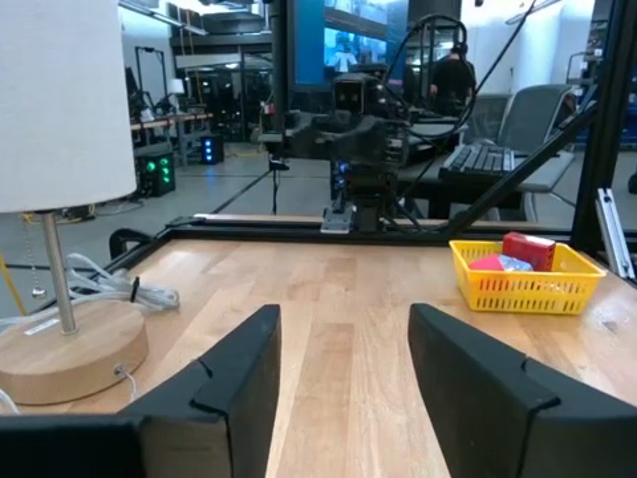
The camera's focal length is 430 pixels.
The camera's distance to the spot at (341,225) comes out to 0.789 metres.
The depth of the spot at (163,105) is 4.737 metres.
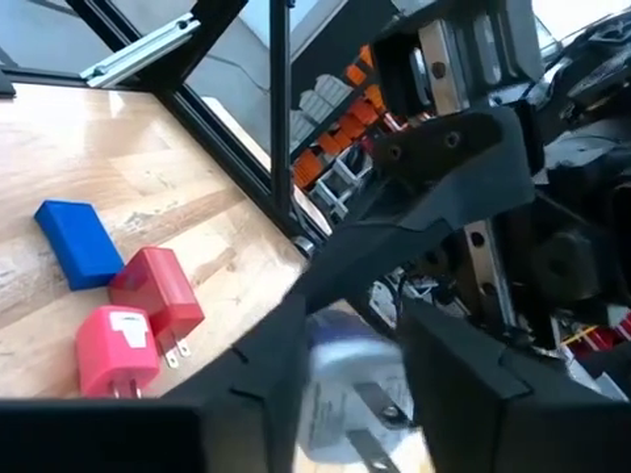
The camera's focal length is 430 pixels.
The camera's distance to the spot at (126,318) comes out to 0.231 metres.
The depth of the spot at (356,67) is 2.462 metres.
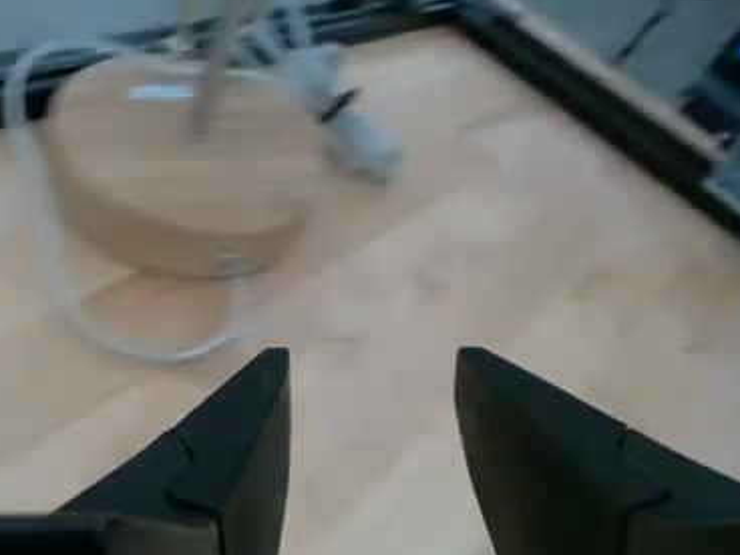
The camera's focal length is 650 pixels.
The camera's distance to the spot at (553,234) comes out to 0.457 metres.
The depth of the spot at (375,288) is 0.349 metres.
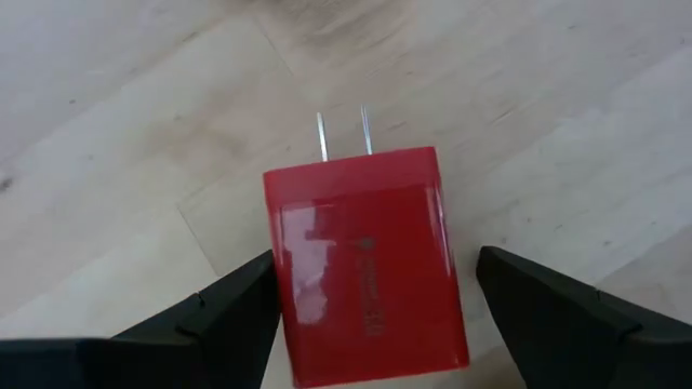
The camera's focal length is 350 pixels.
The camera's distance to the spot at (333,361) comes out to 0.081 metres.
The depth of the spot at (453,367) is 0.081 metres.
